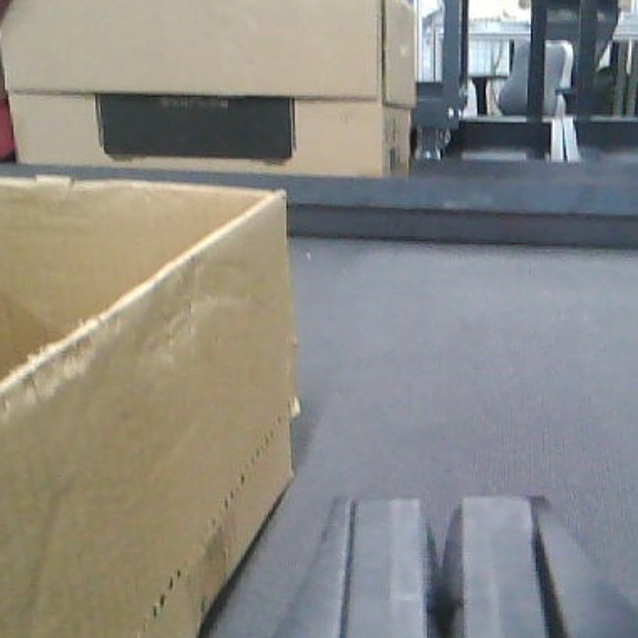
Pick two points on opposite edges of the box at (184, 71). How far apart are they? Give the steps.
Actual size ≈ 48.2 cm
Edges: (3, 68), (413, 77)
Size in the image = √((413 - 3)² + (77 - 68)²) = 410 px
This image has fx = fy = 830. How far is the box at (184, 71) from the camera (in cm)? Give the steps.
Distance from the camera = focal length × actual size / size in the image = 830 × 48.2 / 410 = 97.6 cm
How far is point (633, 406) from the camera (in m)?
0.628
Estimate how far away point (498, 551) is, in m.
0.097
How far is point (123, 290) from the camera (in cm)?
51.4
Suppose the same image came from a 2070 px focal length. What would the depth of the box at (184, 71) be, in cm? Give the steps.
Distance from the camera = focal length × actual size / size in the image = 2070 × 48.2 / 410 = 243.4 cm
